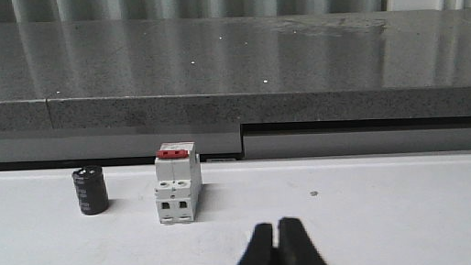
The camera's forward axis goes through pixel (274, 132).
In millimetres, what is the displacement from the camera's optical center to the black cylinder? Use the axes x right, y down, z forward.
[-192, 49, 470]
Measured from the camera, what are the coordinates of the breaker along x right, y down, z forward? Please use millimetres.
[-96, 54, 454]
